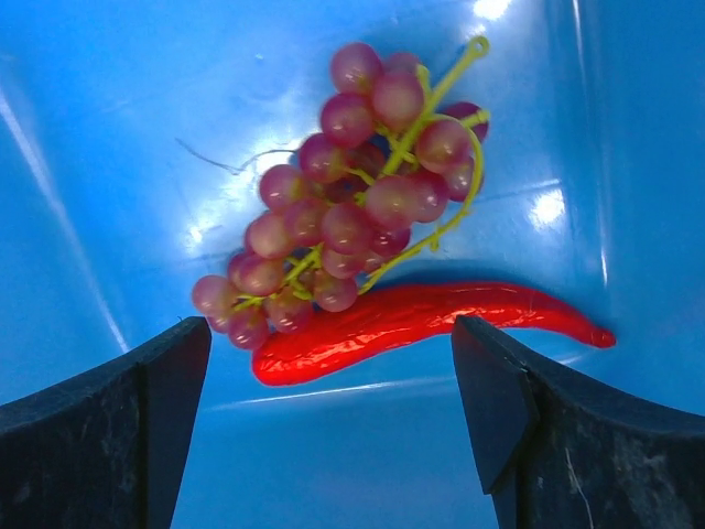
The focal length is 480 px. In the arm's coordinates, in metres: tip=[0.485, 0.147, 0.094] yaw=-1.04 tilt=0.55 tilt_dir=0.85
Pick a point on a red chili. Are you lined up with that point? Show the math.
Red chili: at (397, 314)
Where the gripper would land: (355, 278)
Gap right in the image ≈ 0.016 m
Gap up in the image ≈ -0.018 m
Image right, in the arm's axes = (cos(yaw), sin(yaw)) = (cos(-1.04), sin(-1.04)) = (0.506, -0.862)
Image up, in the arm's axes = (-sin(yaw), cos(yaw)) = (0.862, 0.506)
Move = gap right * image right + gap up * image up = 0.016 * (0.506, -0.862) + (-0.018) * (0.862, 0.506) = (-0.007, -0.023) m
Target = tip + move = (0.485, 0.147) + (-0.007, -0.023) = (0.478, 0.124) m
Length of the move = sqrt((-0.007)^2 + (-0.023)^2) = 0.024 m
Lined up (within 0.02 m)? 0.024 >= 0.02, so no
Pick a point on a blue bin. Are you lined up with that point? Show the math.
Blue bin: at (60, 217)
Where the gripper would land: (355, 278)
Gap right in the image ≈ -0.148 m
Gap up in the image ≈ 0.013 m
Image right, in the arm's axes = (cos(yaw), sin(yaw)) = (cos(-1.04), sin(-1.04)) = (0.506, -0.862)
Image up, in the arm's axes = (-sin(yaw), cos(yaw)) = (0.862, 0.506)
Move = gap right * image right + gap up * image up = -0.148 * (0.506, -0.862) + 0.013 * (0.862, 0.506) = (-0.064, 0.134) m
Target = tip + move = (0.485, 0.147) + (-0.064, 0.134) = (0.421, 0.281) m
Length of the move = sqrt((-0.064)^2 + 0.134^2) = 0.148 m
Lined up (within 0.02 m)? 0.148 >= 0.02, so no
